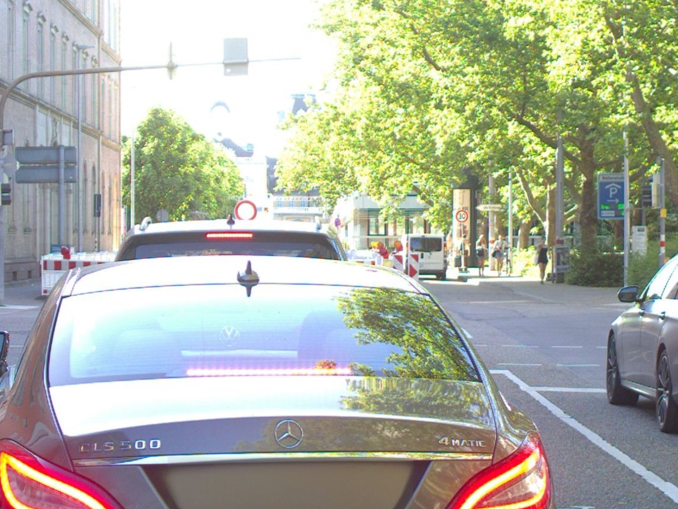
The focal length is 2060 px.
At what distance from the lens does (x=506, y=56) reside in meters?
75.3

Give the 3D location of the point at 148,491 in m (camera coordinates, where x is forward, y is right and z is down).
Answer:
(5.68, -0.52, 0.65)

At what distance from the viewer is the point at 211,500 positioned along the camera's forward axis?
5718 mm

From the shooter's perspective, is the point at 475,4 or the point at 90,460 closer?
the point at 90,460

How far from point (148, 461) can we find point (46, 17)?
61.4 meters

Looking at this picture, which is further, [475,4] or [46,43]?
[475,4]

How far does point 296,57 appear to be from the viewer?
4786 cm

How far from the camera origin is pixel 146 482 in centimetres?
562

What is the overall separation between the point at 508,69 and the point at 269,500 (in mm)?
60685

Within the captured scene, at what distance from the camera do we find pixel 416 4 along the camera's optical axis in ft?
231

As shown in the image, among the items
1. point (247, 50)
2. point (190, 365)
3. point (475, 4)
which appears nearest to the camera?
point (190, 365)

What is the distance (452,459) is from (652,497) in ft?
21.7

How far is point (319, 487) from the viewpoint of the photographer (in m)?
5.71

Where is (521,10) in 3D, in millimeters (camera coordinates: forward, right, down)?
(67149, 5910, -7876)

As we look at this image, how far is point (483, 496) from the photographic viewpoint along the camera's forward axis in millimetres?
5796

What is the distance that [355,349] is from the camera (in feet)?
21.0

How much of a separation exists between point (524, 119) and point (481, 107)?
1.83m

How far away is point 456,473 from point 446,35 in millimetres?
65760

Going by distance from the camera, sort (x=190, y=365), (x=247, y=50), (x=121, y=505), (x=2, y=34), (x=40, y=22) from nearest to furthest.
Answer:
(x=121, y=505) → (x=190, y=365) → (x=247, y=50) → (x=2, y=34) → (x=40, y=22)

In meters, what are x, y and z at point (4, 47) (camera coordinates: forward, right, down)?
(56.66, -9.18, -5.63)

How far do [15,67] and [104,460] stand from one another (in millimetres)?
54681

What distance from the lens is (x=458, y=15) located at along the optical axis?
6691 cm

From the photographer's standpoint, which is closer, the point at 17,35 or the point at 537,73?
the point at 17,35
